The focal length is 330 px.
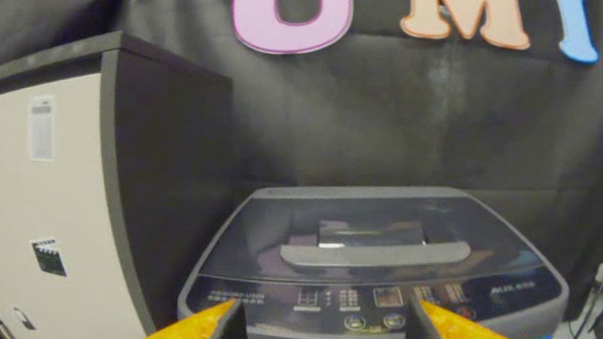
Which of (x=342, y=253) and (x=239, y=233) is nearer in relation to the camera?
(x=342, y=253)

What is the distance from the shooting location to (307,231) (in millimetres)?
412

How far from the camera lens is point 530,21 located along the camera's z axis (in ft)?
1.745

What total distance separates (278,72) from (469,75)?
0.371 meters

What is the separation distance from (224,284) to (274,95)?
1.375ft

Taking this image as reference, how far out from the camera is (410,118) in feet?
1.945

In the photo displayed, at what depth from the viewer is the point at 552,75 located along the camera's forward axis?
0.545 meters

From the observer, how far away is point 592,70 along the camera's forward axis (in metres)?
0.531

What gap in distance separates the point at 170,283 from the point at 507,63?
715mm

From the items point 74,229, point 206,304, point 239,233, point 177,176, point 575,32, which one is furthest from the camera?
point 575,32

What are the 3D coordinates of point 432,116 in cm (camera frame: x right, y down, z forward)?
(24.6, -11.7, 58.7)

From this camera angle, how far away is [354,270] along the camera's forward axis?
1.057ft

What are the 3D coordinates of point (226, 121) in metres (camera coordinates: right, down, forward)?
(-0.117, -0.084, 0.497)

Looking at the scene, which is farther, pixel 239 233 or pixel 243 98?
pixel 243 98

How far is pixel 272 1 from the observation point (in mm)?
579

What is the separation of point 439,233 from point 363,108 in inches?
12.36

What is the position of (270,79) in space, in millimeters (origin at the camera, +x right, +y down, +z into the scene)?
(-61, -194, 604)

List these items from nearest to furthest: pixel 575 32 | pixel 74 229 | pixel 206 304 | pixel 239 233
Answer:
pixel 74 229
pixel 206 304
pixel 239 233
pixel 575 32

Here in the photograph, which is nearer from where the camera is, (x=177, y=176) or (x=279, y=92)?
(x=177, y=176)

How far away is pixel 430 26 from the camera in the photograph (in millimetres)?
553

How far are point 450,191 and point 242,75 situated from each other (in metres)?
0.450

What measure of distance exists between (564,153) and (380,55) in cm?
47.5

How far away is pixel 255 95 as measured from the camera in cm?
61.1
